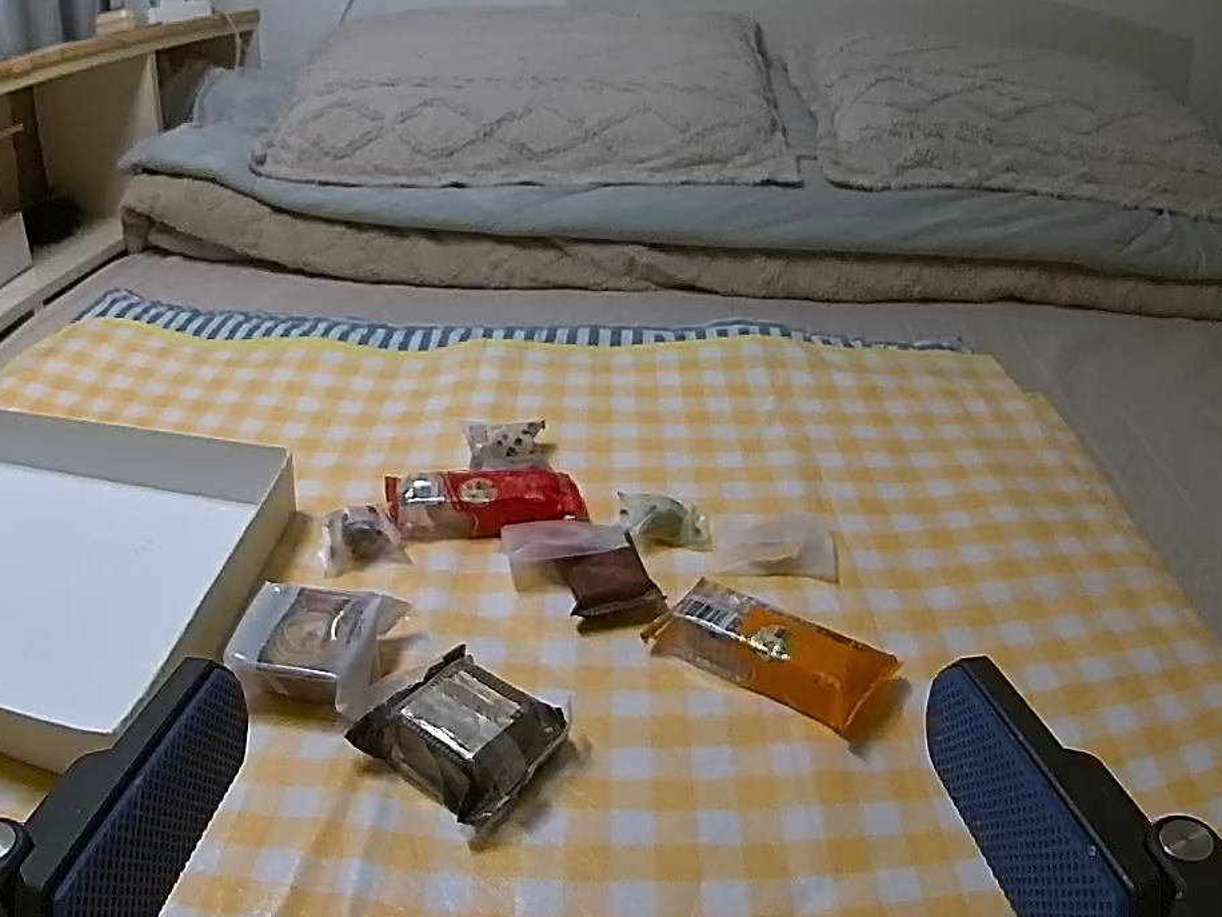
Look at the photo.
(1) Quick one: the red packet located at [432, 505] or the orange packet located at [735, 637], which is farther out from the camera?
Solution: red packet
